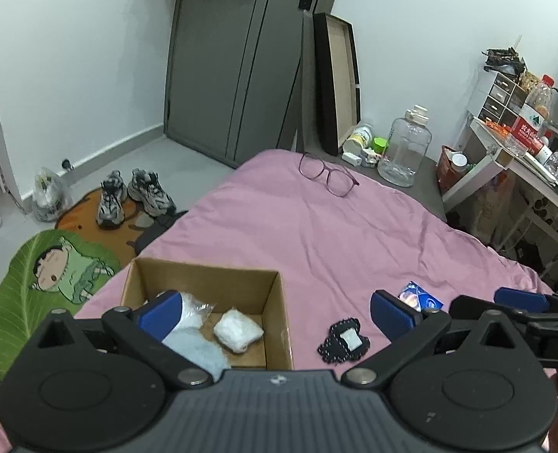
Prompt: Which is nearer to us in this shot, the surface at <225, 83> or the surface at <338, 55>? Tell me briefly.
Response: The surface at <338, 55>, it seems.

Prompt: What's the distance from my viewpoint to the surface at <343, 201>? Tell me briefly.
Response: Looks like 569 mm.

Prompt: Is the camera closer to the surface at <243, 151> than to the surface at <425, 412>? Write 1 for yes and 0 for no.
Response: 0

Prompt: So how far away from us is the surface at <489, 227> in this picture? Tell me briefly.
Response: 827 mm from the camera.

Prompt: What is the depth value of the surface at <363, 189>? Tell me briefly.
Response: The camera is 609 mm from the surface at <363, 189>.

